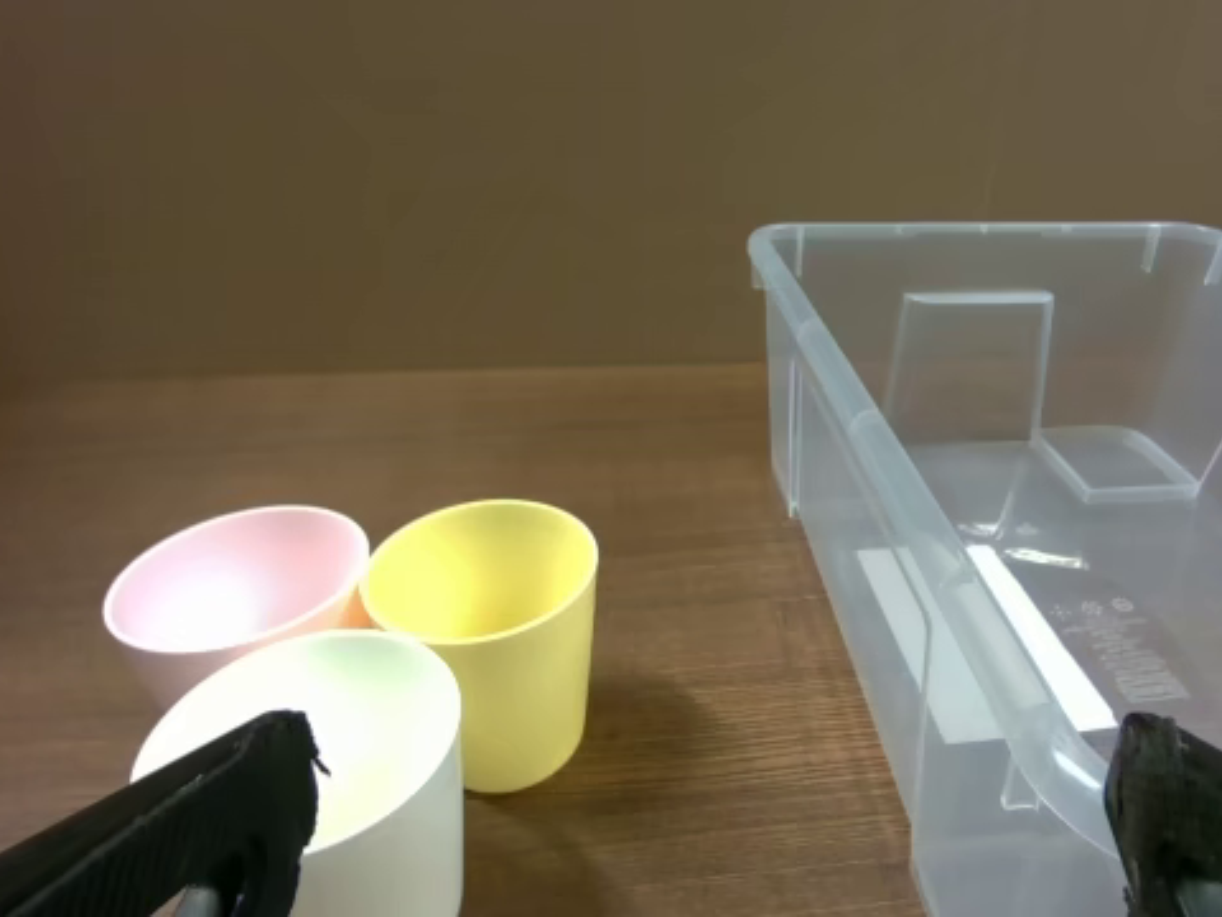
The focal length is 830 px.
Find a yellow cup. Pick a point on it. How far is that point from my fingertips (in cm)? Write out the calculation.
Where the fingertips would meet: at (709, 754), depth ≈ 9.5 cm
Yellow cup: at (479, 576), depth ≈ 31.4 cm
Forward = object depth − fingertip depth = 31.4 − 9.5 = 21.9 cm
Right of the fingertips ≈ -8.9 cm
Down from the fingertips ≈ 1.0 cm
Distance = √(forward² + right² + down²) = √(21.9² + (-8.9)² + 1.0²) = 23.7 cm
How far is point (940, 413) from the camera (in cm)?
50.5
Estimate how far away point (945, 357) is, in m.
0.486
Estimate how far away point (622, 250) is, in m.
0.572
